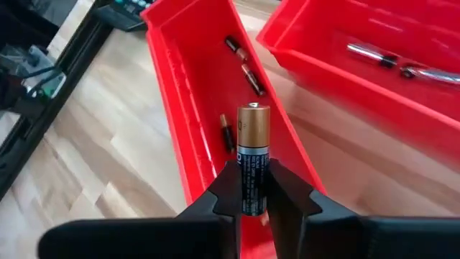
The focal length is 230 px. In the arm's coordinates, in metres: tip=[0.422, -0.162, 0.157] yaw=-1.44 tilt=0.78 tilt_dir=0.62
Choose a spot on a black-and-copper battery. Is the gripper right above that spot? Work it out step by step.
Black-and-copper battery: at (253, 157)
Going straight down, the gripper lands at: (257, 168)
Gap right in the image ≈ 0.005 m
Gap up in the image ≈ 0.001 m
Image right, in the arm's axes = (cos(yaw), sin(yaw)) = (cos(-1.44), sin(-1.44)) = (0.130, -0.991)
Image up, in the arm's axes = (-sin(yaw), cos(yaw)) = (0.991, 0.130)
Move = gap right * image right + gap up * image up = 0.005 * (0.130, -0.991) + 0.001 * (0.991, 0.130) = (0.002, -0.005) m
New position = tip + move = (0.422, -0.162) + (0.002, -0.005) = (0.424, -0.167) m
Distance to move = sqrt(0.002^2 + (-0.005)^2) = 0.005 m
Lined up (within 0.02 m)? 0.005 < 0.02, so yes
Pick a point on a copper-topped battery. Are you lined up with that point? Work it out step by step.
Copper-topped battery: at (253, 112)
Going straight down, the gripper lands at: (257, 168)
Gap right in the image ≈ 0.008 m
Gap up in the image ≈ 0.018 m
Image right, in the arm's axes = (cos(yaw), sin(yaw)) = (cos(-1.44), sin(-1.44)) = (0.130, -0.991)
Image up, in the arm's axes = (-sin(yaw), cos(yaw)) = (0.991, 0.130)
Move = gap right * image right + gap up * image up = 0.008 * (0.130, -0.991) + 0.018 * (0.991, 0.130) = (0.019, -0.006) m
New position = tip + move = (0.422, -0.162) + (0.019, -0.006) = (0.441, -0.168) m
Distance to move = sqrt(0.019^2 + (-0.006)^2) = 0.01992 m
Lined up (within 0.02 m)? 0.01992 < 0.02, so yes
